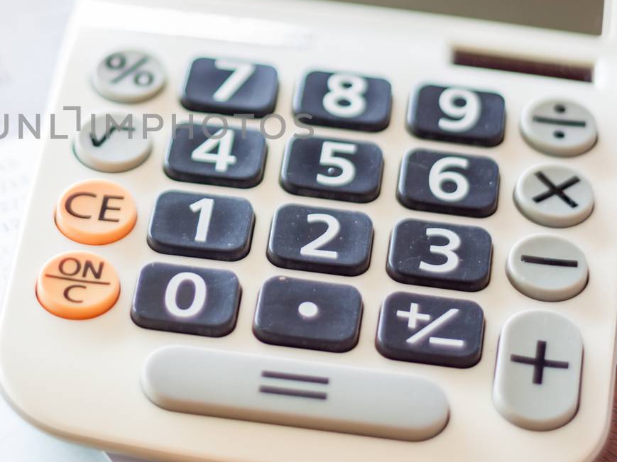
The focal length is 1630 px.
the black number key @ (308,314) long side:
1.8 cm
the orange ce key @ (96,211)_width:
1.5 cm
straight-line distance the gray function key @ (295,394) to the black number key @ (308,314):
1.6 cm
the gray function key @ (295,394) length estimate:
5.3 cm
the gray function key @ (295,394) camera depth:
28.0 cm
